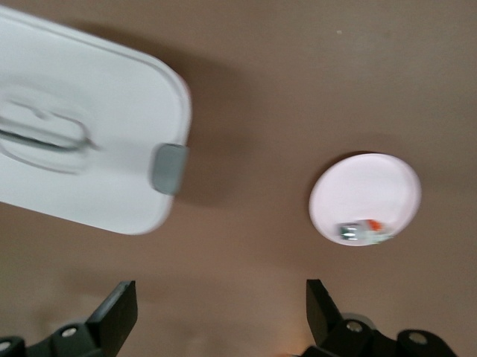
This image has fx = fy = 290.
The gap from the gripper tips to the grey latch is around 8.1 in.
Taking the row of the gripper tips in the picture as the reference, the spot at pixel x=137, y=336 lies below it.
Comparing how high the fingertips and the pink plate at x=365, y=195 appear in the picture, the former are lower.
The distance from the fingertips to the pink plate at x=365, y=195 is 16.7 in.
